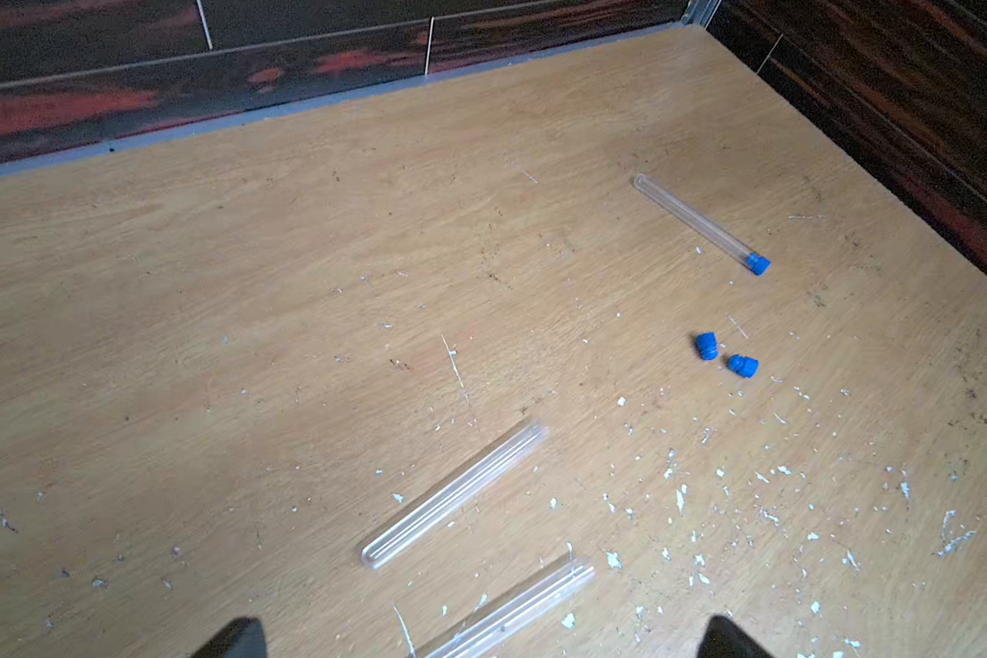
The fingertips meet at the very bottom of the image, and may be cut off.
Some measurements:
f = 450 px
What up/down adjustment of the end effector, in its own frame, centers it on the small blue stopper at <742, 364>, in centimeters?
Down 7.4cm
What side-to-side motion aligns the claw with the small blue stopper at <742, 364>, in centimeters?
Right 23.8cm
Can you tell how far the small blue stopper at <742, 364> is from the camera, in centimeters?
39.6cm
